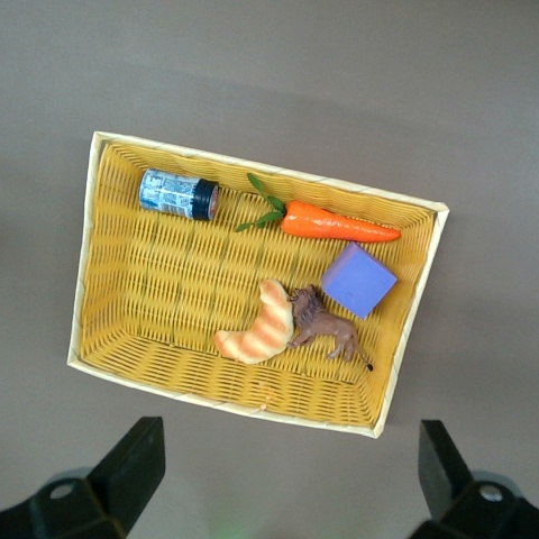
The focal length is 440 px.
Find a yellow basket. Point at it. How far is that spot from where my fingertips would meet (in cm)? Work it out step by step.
Where the fingertips would meet: pixel (296, 429), depth ~ 16.4 cm
Yellow basket: pixel (81, 281), depth ~ 49.9 cm
Forward = object depth - fingertip depth = 49.9 - 16.4 = 33.5 cm
Right of the fingertips ~ -27.1 cm
Down from the fingertips ~ -4.8 cm
Straight-line distance = sqrt(forward**2 + right**2 + down**2) = sqrt(33.5**2 + (-27.1)**2 + (-4.8)**2) = 43.4 cm
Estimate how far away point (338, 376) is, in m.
0.577
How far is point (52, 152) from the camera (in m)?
0.529
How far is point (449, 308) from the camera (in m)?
0.563
